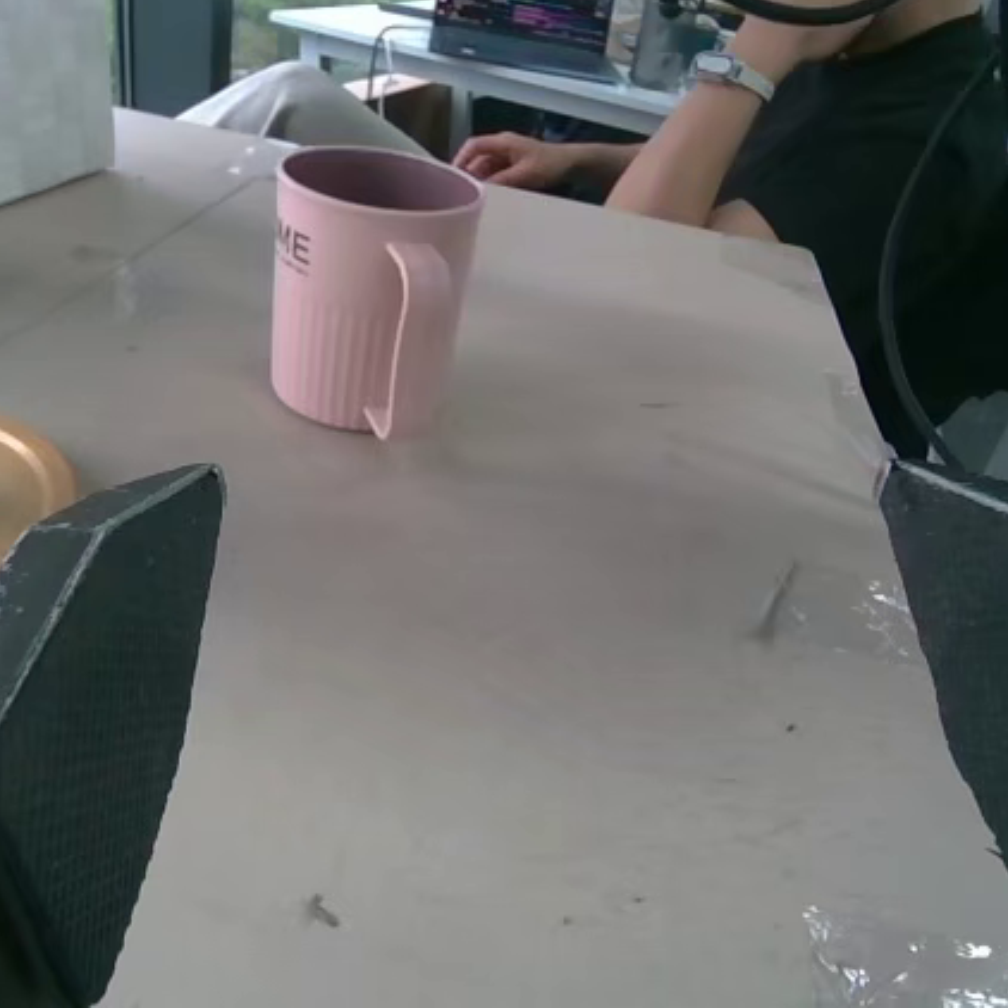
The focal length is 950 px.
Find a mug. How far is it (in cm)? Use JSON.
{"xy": [373, 287], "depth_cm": 33.9}
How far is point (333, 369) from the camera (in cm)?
36.1
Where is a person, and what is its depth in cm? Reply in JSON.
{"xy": [827, 123], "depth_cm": 82.0}
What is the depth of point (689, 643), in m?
0.30
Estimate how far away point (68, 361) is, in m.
0.40
